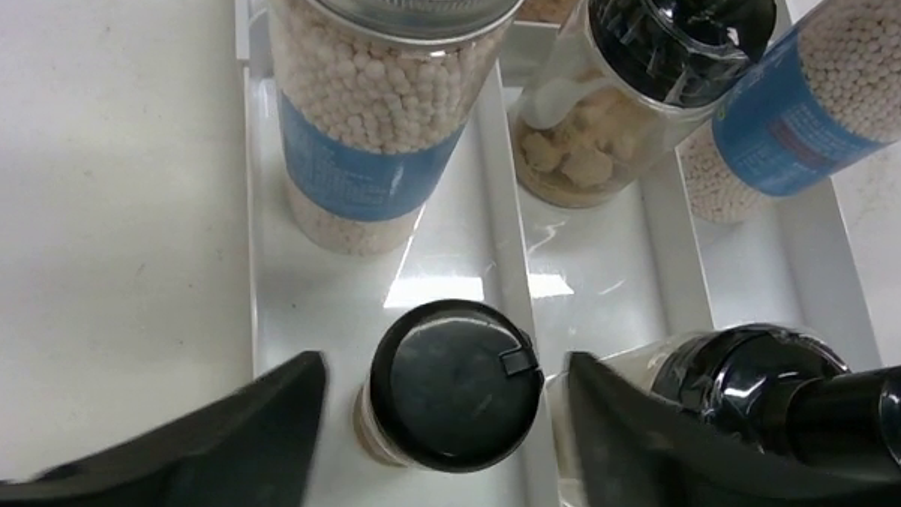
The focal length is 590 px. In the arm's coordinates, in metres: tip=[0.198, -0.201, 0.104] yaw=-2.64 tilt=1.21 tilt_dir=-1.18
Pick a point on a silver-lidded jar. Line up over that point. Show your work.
Silver-lidded jar: at (389, 21)
Where the gripper would land: (444, 365)
Offset right in the picture ≈ -0.025 m
Offset up in the picture ≈ 0.057 m
Picture right, in the arm's axes = (cos(yaw), sin(yaw)) = (cos(-2.64), sin(-2.64)) = (-0.877, -0.481)
Picture up, in the arm's axes = (-sin(yaw), cos(yaw)) = (0.481, -0.877)
Move = offset right × picture right + offset up × picture up = -0.025 × (-0.877, -0.481) + 0.057 × (0.481, -0.877) = (0.049, -0.038) m
New position = tip + move = (0.198, -0.201) + (0.049, -0.038) = (0.247, -0.239) m
Distance to move = √(0.049² + (-0.038)²) = 0.062 m
Lined up before the move (within 0.02 m)? 0.062 ≥ 0.02, so no
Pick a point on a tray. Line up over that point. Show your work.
Tray: at (628, 273)
Where the gripper would land: (444, 365)
Offset right in the picture ≈ 0.110 m
Offset up in the picture ≈ 0.066 m
Picture right, in the arm's axes = (cos(yaw), sin(yaw)) = (cos(-2.64), sin(-2.64)) = (-0.877, -0.481)
Picture up, in the arm's axes = (-sin(yaw), cos(yaw)) = (0.481, -0.877)
Move = offset right × picture right + offset up × picture up = 0.110 × (-0.877, -0.481) + 0.066 × (0.481, -0.877) = (-0.065, -0.111) m
New position = tip + move = (0.198, -0.201) + (-0.065, -0.111) = (0.133, -0.312) m
Distance to move = √((-0.065)² + (-0.111)²) = 0.129 m
Lined up before the move (within 0.02 m)? 0.129 ≥ 0.02, so no
